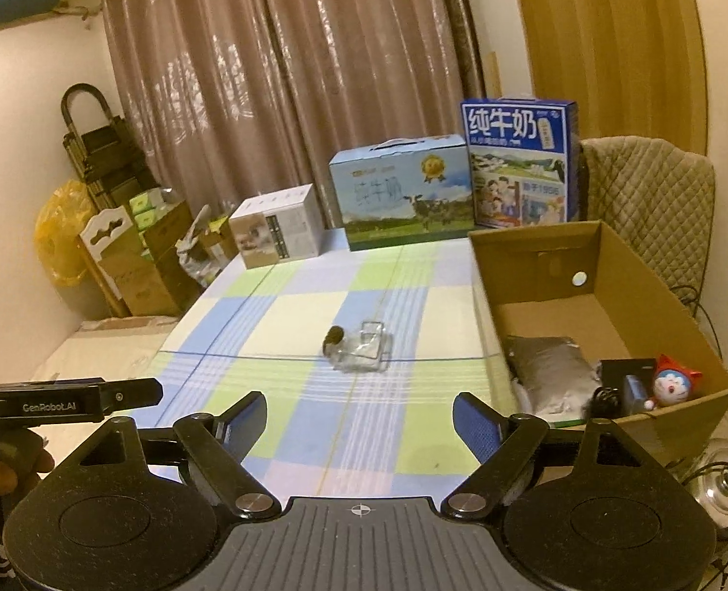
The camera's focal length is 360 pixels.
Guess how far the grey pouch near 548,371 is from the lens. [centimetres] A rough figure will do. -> About 34 cm from the camera.
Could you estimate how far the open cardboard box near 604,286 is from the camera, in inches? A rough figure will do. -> It's 18 in away.
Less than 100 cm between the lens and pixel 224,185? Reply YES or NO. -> NO
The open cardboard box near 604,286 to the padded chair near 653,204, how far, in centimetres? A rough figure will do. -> Roughly 39 cm in a straight line.
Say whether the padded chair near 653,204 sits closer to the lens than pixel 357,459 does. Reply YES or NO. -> NO
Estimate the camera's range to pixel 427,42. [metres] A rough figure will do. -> Close to 1.23 m.
